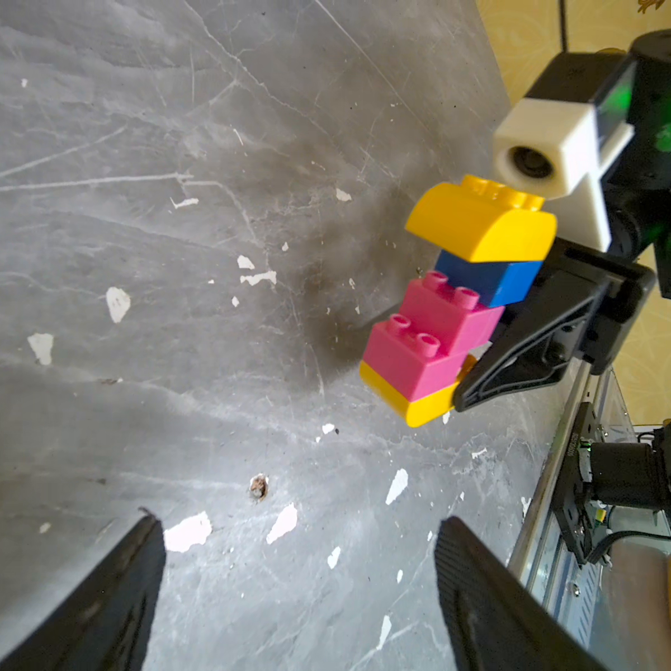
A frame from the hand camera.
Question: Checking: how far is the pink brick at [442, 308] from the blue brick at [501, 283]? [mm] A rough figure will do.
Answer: approximately 25 millimeters

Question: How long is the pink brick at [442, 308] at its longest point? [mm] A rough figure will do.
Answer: approximately 44 millimeters

